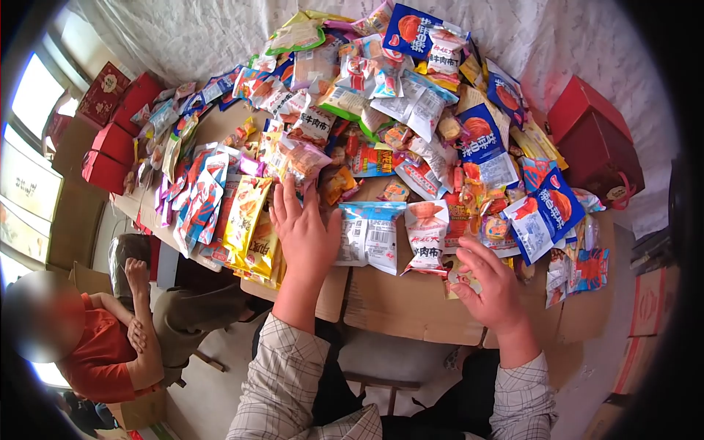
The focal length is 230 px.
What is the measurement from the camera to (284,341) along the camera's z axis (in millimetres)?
276

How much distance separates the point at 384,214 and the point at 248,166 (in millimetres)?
295

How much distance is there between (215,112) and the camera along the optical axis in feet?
1.897

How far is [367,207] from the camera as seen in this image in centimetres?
37.4

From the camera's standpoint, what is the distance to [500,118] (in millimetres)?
329

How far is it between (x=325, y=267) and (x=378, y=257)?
83 millimetres

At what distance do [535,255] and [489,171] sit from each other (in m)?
0.182

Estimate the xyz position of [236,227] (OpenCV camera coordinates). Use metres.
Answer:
(-0.210, 0.032, 0.412)

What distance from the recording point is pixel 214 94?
556mm

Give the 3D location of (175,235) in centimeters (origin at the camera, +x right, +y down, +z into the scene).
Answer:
(-42.6, 6.2, 46.0)

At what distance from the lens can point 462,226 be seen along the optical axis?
357 mm

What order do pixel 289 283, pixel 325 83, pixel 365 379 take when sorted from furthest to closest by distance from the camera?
pixel 365 379, pixel 325 83, pixel 289 283

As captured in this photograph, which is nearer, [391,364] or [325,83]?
[325,83]

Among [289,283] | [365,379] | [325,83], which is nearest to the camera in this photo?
[289,283]

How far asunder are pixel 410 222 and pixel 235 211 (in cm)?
33.7

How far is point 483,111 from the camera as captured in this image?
0.338m

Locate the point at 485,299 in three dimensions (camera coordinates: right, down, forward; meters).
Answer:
(0.190, 0.117, 0.237)

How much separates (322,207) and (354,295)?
0.550ft

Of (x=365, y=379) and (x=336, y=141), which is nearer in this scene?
(x=336, y=141)

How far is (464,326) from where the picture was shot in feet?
1.091

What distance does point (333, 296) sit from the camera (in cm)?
38.7

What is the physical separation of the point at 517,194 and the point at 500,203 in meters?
0.042

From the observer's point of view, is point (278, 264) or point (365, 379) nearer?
point (278, 264)
